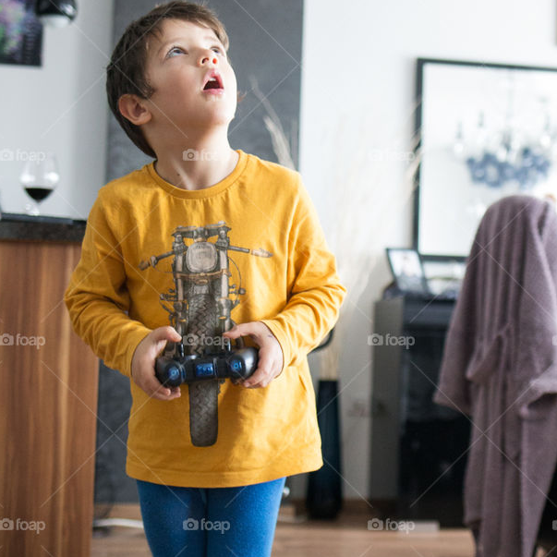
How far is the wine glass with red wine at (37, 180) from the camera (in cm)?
245.9
